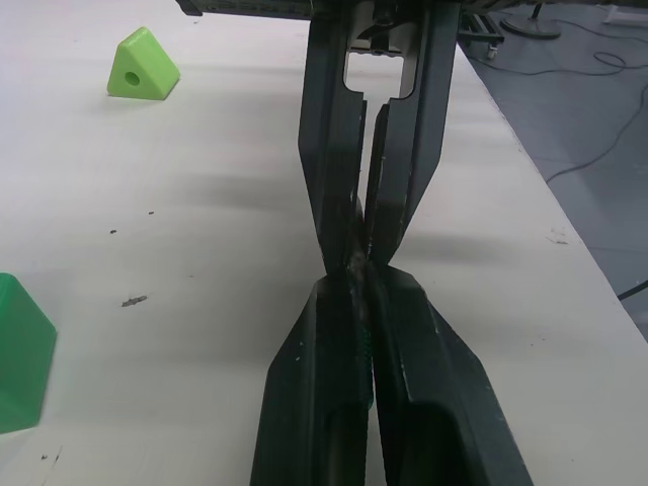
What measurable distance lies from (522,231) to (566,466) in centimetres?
8.9

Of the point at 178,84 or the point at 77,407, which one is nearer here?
the point at 77,407

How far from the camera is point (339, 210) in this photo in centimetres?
9.6

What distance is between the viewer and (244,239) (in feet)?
0.487

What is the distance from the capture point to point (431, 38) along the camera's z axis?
0.094m

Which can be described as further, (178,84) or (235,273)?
(178,84)

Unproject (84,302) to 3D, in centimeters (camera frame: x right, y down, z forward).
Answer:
(-7.7, 1.9, 12.6)

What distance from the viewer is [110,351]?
0.114m

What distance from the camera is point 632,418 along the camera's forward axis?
0.108 meters

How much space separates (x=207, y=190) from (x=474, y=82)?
0.191 m

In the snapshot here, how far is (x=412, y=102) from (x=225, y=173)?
104mm

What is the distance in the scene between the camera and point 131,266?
13.6 centimetres

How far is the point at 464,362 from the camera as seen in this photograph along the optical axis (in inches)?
2.61

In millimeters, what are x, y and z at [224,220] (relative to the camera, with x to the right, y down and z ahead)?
(-39, -9, 155)

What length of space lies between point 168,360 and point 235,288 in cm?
3.1

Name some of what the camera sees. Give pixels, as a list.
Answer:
- lace (355, 266)

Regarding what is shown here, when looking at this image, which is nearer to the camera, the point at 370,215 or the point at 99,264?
the point at 370,215

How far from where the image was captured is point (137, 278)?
133 millimetres
